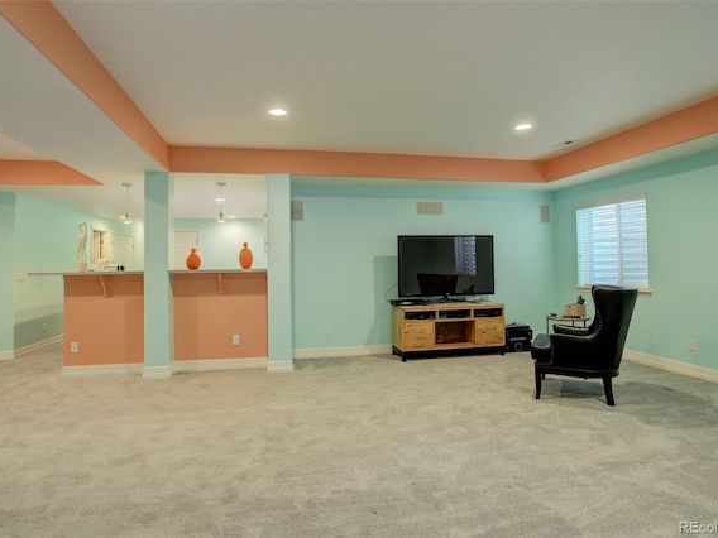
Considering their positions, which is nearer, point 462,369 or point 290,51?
point 290,51

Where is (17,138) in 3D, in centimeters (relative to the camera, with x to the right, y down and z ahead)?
(-276, -105, 319)

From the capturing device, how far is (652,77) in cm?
303

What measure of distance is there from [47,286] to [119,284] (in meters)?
2.58

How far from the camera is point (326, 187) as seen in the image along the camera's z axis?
5.39 m

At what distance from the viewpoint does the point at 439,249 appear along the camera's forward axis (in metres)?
5.38

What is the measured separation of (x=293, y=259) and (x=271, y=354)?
1.31 meters

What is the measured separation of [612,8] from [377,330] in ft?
13.7

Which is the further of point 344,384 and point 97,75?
point 344,384

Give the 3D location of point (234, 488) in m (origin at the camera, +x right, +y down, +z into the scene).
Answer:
(-0.67, 1.18, 2.14)

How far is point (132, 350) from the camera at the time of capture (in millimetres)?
4698

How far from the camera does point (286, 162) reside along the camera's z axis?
4678mm

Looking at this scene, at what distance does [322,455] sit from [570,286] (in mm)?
4735

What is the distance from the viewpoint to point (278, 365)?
4.62m

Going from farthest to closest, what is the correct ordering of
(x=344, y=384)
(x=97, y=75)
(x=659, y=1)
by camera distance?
(x=344, y=384) > (x=97, y=75) > (x=659, y=1)

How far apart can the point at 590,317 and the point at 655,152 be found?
205 cm

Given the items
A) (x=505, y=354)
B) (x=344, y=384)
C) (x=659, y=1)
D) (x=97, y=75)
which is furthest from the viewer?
(x=505, y=354)

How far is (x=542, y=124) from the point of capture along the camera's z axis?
3991 mm

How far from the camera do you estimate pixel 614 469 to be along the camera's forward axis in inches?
90.1

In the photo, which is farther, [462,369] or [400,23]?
[462,369]

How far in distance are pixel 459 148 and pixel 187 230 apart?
6.81m

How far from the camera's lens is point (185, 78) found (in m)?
2.91

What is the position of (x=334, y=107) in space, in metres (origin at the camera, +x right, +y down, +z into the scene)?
(-0.22, -1.41, 3.49)
